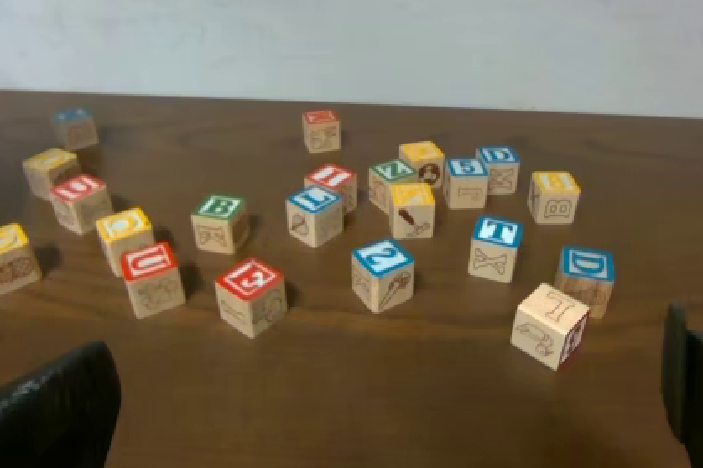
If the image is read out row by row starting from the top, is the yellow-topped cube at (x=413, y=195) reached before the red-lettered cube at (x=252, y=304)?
yes
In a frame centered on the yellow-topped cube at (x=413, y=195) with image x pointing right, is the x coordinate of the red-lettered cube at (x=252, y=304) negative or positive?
negative
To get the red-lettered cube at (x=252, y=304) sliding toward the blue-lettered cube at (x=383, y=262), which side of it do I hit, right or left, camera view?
left
